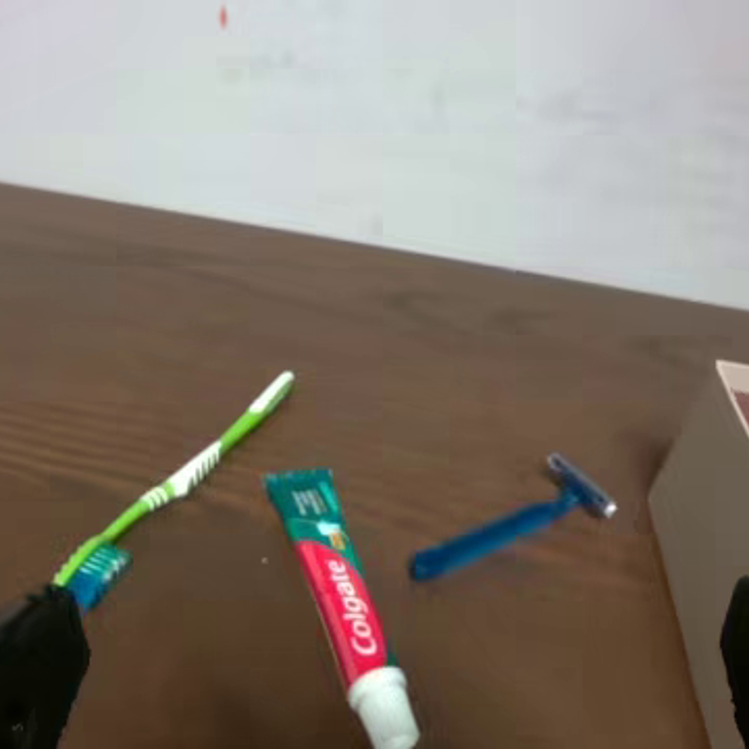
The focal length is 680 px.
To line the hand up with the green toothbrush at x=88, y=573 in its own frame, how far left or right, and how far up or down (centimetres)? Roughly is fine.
Left 12 cm, down 12 cm.
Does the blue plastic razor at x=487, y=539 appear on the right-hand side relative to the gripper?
Yes.
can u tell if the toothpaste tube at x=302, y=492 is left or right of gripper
Left.
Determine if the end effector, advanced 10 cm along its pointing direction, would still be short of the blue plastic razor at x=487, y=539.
Yes.
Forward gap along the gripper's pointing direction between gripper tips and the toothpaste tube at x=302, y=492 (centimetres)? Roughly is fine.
20 cm.
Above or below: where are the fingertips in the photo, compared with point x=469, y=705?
Above.
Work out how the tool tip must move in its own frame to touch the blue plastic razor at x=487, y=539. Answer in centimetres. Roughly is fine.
Right 5 cm, down 14 cm, forward 19 cm.
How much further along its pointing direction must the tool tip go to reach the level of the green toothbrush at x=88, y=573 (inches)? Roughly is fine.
5 in.
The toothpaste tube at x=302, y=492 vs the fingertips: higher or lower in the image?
Higher.
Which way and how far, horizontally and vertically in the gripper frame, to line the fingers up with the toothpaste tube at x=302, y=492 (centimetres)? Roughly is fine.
Left 4 cm, down 12 cm.
